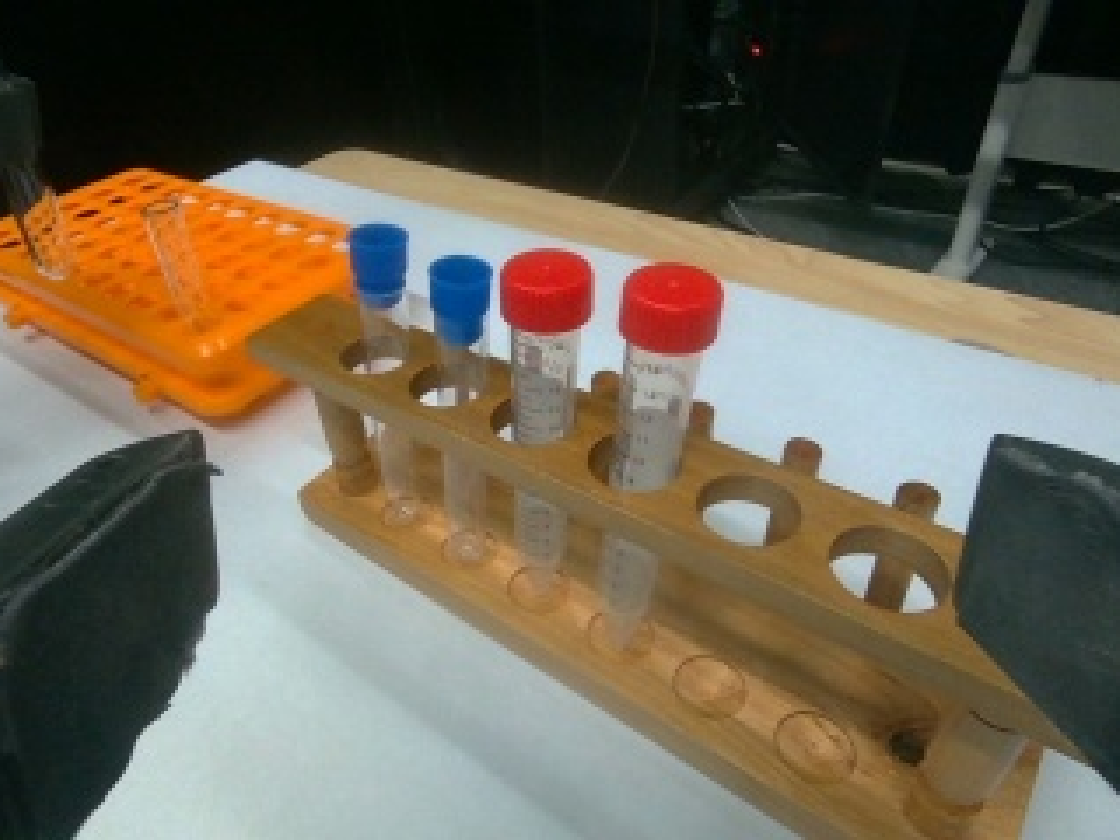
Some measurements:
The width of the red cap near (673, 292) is 1.9 centimeters.
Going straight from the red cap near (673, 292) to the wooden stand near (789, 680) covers 12.3 centimeters.
